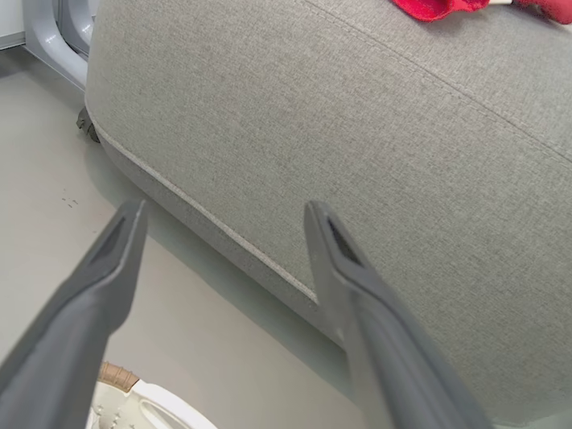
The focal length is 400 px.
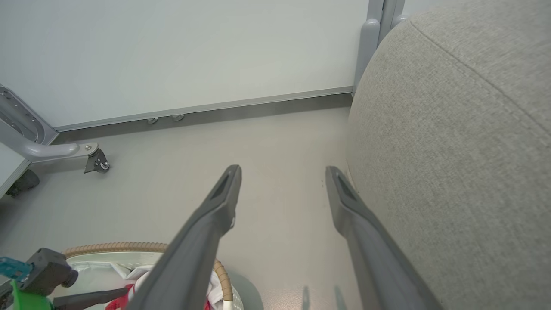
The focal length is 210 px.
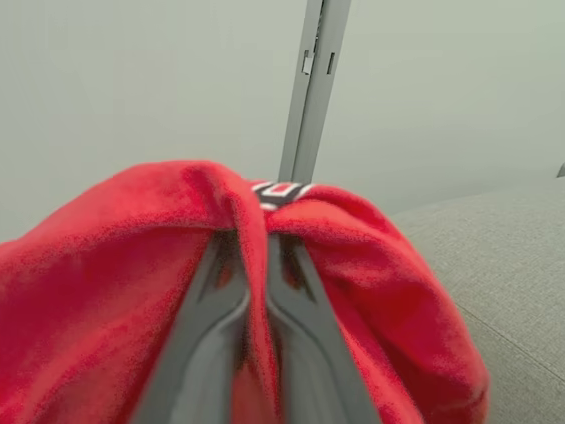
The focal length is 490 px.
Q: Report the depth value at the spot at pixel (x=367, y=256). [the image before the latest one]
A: ~6 cm
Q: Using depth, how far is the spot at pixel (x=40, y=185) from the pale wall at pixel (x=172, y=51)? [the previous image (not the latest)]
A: ~58 cm
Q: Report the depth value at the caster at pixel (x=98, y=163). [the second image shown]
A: ~56 cm
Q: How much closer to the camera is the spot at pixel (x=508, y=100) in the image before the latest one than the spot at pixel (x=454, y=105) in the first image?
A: 16 cm
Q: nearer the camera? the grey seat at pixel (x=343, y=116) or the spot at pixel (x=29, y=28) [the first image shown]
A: the grey seat at pixel (x=343, y=116)
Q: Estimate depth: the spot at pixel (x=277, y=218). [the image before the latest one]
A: ~43 cm
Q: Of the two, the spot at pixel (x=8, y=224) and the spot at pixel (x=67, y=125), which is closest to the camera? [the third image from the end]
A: the spot at pixel (x=8, y=224)
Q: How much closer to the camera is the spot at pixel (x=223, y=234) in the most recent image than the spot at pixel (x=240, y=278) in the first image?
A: 41 cm
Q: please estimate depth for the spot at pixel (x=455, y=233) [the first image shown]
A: ~30 cm
